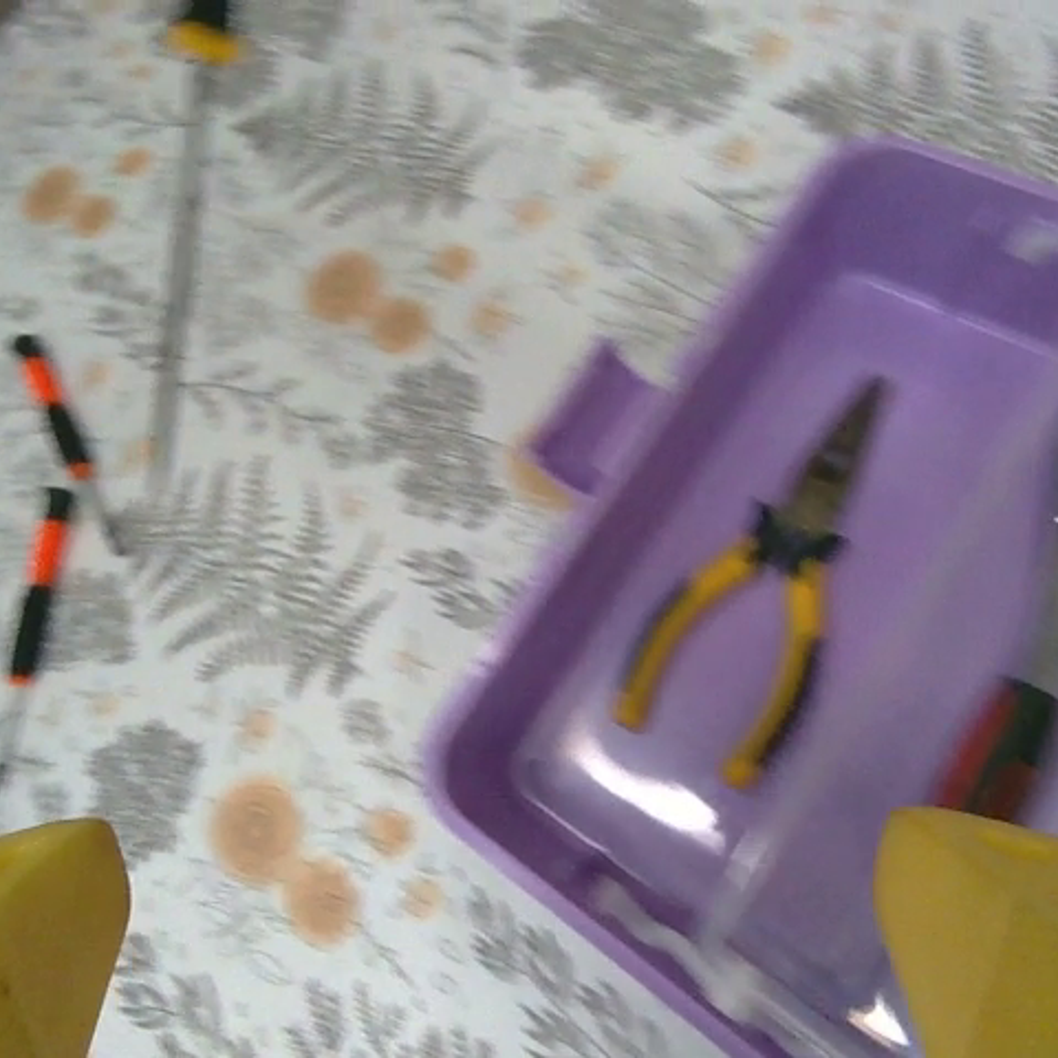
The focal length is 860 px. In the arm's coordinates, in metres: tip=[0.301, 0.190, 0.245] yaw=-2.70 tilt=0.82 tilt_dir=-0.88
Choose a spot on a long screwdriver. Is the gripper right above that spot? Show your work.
Long screwdriver: pixel (203, 38)
Going straight down, the gripper lands at: (664, 842)
Error right in the image ≈ -0.083 m
Error up in the image ≈ 0.193 m
Image right, in the arm's axes = (cos(yaw), sin(yaw)) = (cos(-2.70), sin(-2.70)) = (-0.904, -0.427)
Image up, in the arm's axes = (-sin(yaw), cos(yaw)) = (0.427, -0.904)
Move = error right × image right + error up × image up = -0.083 × (-0.904, -0.427) + 0.193 × (0.427, -0.904) = (0.157, -0.139) m
Target = tip + move = (0.301, 0.190) + (0.157, -0.139) = (0.458, 0.051) m
Distance to move = √(0.157² + (-0.139)²) = 0.210 m
Lined up (within 0.02 m)? 0.210 ≥ 0.02, so no
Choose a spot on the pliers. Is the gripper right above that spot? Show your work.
Pliers: pixel (790, 538)
Going straight down, the gripper lands at: (664, 842)
Error right in the image ≈ 0.055 m
Error up in the image ≈ 0.102 m
Image right, in the arm's axes = (cos(yaw), sin(yaw)) = (cos(-2.70), sin(-2.70)) = (-0.904, -0.427)
Image up, in the arm's axes = (-sin(yaw), cos(yaw)) = (0.427, -0.904)
Move = error right × image right + error up × image up = 0.055 × (-0.904, -0.427) + 0.102 × (0.427, -0.904) = (-0.006, -0.116) m
Target = tip + move = (0.301, 0.190) + (-0.006, -0.116) = (0.295, 0.074) m
Distance to move = √((-0.006)² + (-0.116)²) = 0.116 m
Lined up (within 0.02 m)? 0.116 ≥ 0.02, so no
